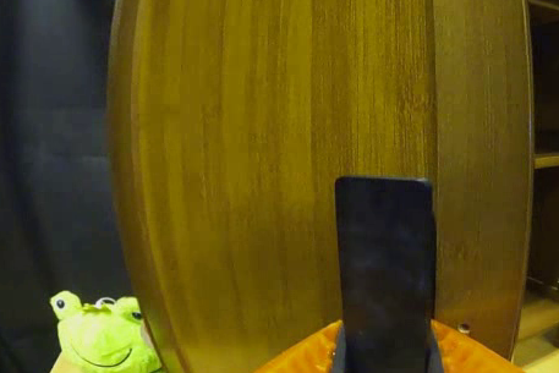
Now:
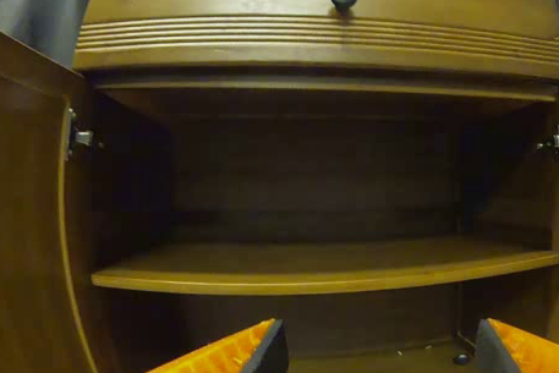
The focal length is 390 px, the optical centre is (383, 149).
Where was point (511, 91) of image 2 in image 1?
[558, 5]
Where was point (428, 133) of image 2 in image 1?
hidden
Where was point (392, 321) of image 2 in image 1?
hidden
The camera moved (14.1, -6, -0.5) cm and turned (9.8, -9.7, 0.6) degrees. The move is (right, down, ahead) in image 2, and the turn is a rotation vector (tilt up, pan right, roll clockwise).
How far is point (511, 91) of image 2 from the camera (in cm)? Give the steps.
Same point in image 1: (558, 5)
Lens distortion: too large to triangulate
Depth by eye ~ 40.6 cm
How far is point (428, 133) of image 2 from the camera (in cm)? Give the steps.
Same point in image 1: hidden, so can't triangulate
Depth by eye ~ 70.8 cm
